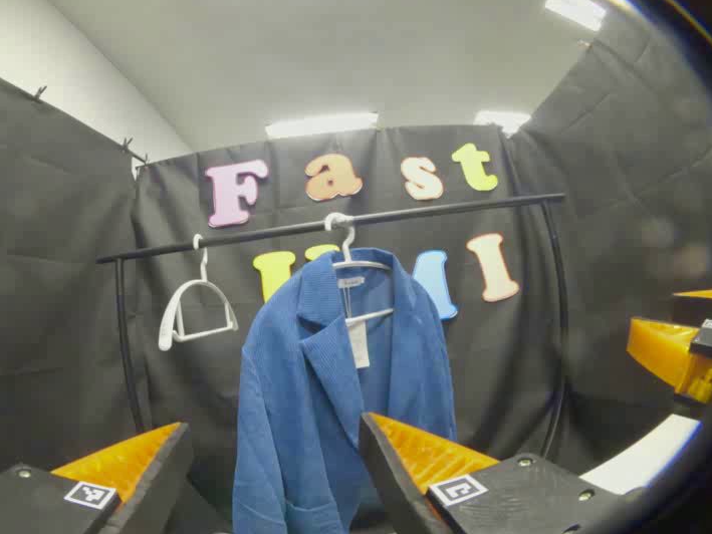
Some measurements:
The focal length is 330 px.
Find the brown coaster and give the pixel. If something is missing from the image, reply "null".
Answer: null
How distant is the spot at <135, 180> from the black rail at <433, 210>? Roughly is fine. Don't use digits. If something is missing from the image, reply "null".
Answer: one hundred fifty-one centimetres
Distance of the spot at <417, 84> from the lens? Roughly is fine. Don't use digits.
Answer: two hundred twenty-eight centimetres
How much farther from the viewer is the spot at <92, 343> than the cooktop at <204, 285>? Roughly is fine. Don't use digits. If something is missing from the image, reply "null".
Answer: null
